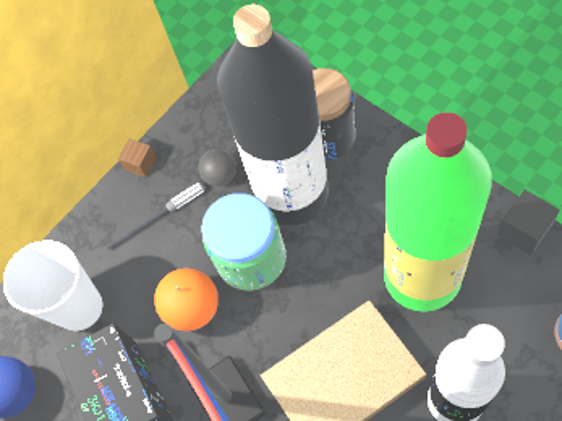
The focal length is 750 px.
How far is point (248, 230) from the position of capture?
0.78 meters

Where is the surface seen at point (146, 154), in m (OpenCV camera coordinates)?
(-0.162, -0.066, 0.919)

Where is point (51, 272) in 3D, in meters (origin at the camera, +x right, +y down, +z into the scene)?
(-0.256, 0.070, 0.843)

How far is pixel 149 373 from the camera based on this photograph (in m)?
0.82

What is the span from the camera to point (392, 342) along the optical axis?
2.591 feet

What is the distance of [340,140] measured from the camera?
34.55 inches

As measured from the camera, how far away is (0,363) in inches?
31.21

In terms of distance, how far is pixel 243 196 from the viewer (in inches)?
31.48

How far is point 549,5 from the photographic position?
1793 millimetres

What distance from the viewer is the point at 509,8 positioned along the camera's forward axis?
180.3cm

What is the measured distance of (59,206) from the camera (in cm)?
131.8

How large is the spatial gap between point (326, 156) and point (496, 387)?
0.37m

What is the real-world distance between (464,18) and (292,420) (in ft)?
4.29

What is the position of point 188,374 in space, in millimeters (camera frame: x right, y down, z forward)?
(-71, 125, 565)

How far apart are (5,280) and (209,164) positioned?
259mm
